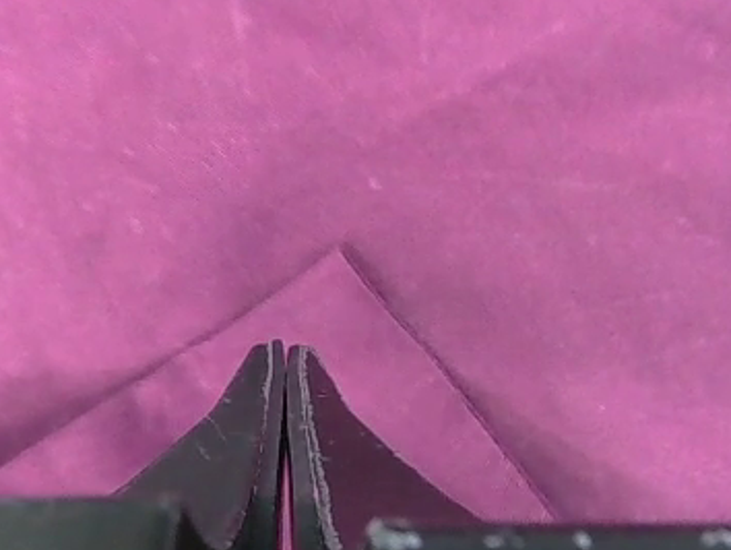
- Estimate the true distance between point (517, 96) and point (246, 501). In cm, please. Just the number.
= 11.2
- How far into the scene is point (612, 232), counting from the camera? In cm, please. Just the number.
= 17.3
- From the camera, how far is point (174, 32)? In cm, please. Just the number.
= 16.3
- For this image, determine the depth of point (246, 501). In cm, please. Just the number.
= 7.8
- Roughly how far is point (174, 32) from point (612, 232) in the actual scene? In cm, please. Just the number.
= 9.9
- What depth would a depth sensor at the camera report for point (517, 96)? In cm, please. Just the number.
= 16.4
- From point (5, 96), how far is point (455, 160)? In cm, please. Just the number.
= 9.7
